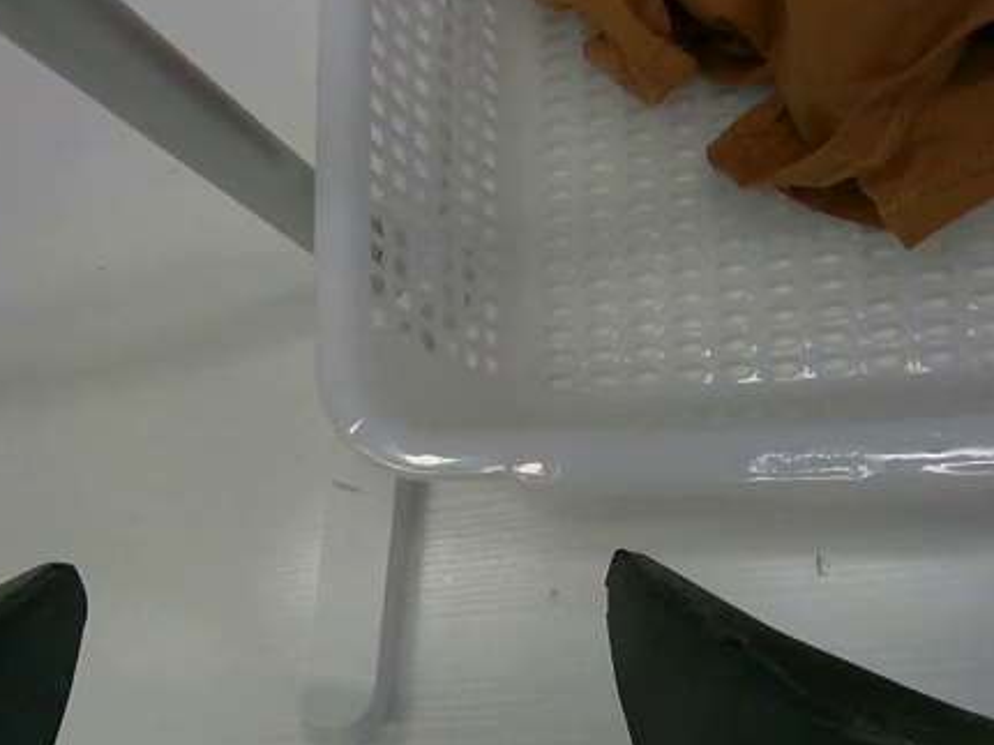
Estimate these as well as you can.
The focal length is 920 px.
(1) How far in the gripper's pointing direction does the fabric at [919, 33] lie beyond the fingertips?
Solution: About 17.8cm along the axis.
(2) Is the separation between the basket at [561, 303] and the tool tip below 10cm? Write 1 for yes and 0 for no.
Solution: 0
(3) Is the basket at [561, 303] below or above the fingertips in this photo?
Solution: The basket at [561, 303] appears above the fingertips in the photo.
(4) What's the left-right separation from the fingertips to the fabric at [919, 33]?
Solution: Maybe 16.2cm to the right.
